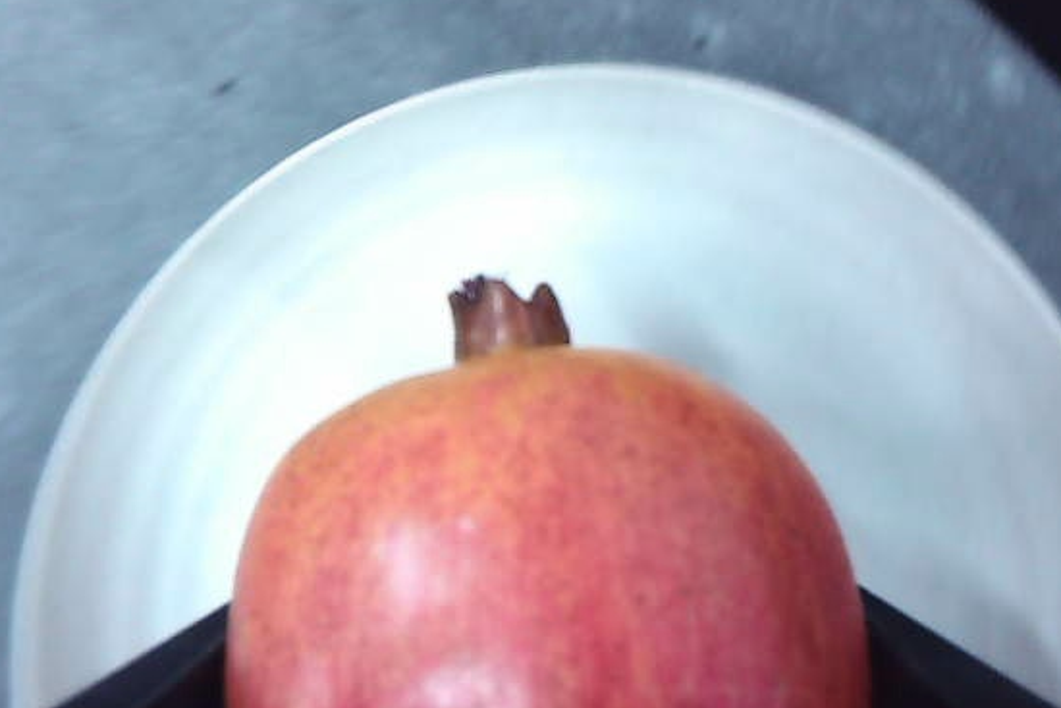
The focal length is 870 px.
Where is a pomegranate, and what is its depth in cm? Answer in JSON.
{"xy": [546, 626], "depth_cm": 7.5}
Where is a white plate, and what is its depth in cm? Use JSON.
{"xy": [714, 226], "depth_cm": 18.7}
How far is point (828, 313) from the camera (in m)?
0.182
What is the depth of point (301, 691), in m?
0.079
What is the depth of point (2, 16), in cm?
24.6
